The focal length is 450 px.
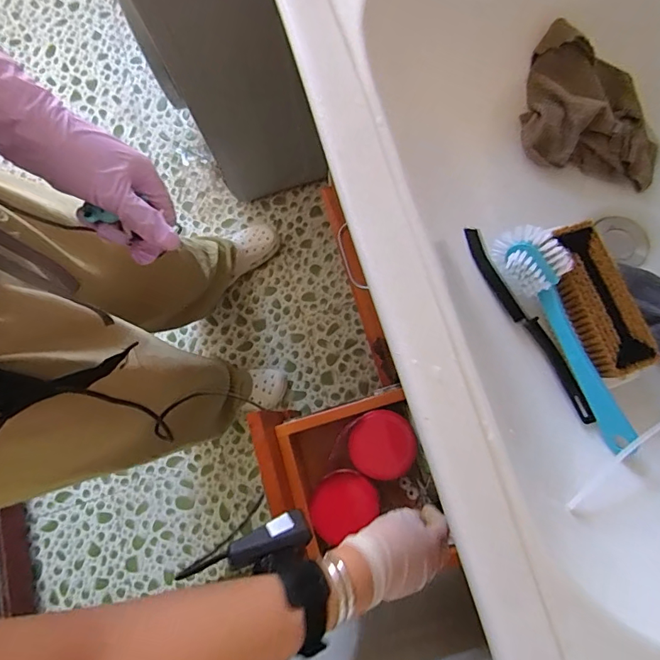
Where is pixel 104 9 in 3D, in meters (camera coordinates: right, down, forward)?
(-0.714, -1.017, 1.431)

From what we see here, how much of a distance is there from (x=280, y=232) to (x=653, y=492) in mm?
1079

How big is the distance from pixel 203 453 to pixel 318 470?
2.238 feet

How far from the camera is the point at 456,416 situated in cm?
31.2

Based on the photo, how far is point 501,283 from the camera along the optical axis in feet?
1.43

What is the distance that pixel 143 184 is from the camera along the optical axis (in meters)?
0.34

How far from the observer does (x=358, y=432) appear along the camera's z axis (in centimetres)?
55.4

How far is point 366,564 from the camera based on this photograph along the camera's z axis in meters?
0.37

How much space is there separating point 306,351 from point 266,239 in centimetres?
32.0

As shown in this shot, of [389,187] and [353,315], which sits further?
[353,315]

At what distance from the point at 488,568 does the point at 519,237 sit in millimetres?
276

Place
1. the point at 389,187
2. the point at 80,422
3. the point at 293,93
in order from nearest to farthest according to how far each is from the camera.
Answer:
the point at 389,187 < the point at 80,422 < the point at 293,93

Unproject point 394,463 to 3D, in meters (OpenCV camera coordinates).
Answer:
(0.078, 0.161, 0.546)

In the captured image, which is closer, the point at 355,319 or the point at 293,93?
the point at 293,93

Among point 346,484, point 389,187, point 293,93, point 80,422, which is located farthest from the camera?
point 293,93

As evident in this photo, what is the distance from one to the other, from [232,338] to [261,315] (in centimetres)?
9.8

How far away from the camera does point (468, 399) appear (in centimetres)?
31.8

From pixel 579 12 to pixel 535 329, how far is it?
0.32 meters

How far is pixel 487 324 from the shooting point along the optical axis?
403 mm

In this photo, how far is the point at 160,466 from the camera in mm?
1161

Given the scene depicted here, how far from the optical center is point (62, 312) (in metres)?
0.42

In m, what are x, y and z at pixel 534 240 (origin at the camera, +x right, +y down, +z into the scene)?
(0.184, -0.080, 0.405)
